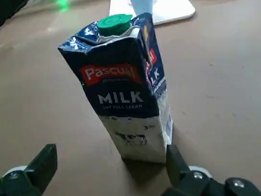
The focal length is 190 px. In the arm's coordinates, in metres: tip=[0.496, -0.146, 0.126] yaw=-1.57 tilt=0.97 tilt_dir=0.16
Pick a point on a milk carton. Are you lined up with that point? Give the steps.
Milk carton: pixel (123, 90)
Where the gripper would land, going straight down: (139, 193)
Gap right in the picture ≈ 0.014 m (as if seen from straight overhead; perspective puts the point's pixel left of the landing spot)
Gap up in the picture ≈ 0.044 m
Picture right, in the arm's axes = (cos(yaw), sin(yaw)) = (cos(-1.57), sin(-1.57)) = (0.001, -1.000)
Picture up, in the arm's axes = (-sin(yaw), cos(yaw)) = (1.000, 0.001)
Move = gap right · picture right + gap up · picture up = 0.014 · (0.001, -1.000) + 0.044 · (1.000, 0.001) = (0.044, -0.014) m
Target = tip + move = (0.496, -0.146) + (0.044, -0.014) = (0.540, -0.160) m
Length of the move = √(0.044² + (-0.014)²) = 0.046 m
Lined up (within 0.02 m)? 0.046 ≥ 0.02, so no
